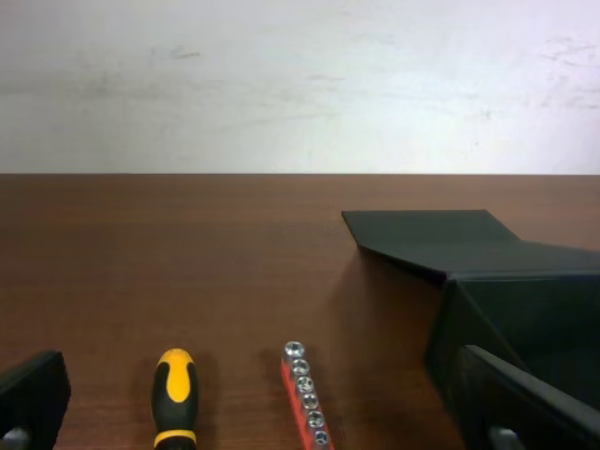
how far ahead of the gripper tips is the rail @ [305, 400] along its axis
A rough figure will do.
12 centimeters
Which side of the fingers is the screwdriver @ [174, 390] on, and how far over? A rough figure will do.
left 6 centimeters
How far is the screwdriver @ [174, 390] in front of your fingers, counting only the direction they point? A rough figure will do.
11 centimeters
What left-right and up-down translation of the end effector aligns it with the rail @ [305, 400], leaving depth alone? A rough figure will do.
right 3 centimeters and down 15 centimeters
